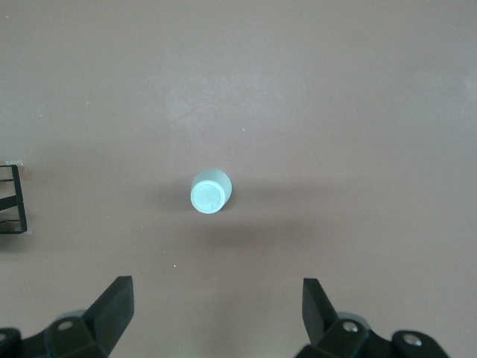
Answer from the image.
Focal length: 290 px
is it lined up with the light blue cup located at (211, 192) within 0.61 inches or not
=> no
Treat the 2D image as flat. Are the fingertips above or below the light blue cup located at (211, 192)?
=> below
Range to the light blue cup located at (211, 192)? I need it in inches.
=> 18.3 inches
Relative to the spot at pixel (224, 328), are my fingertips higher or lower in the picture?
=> higher
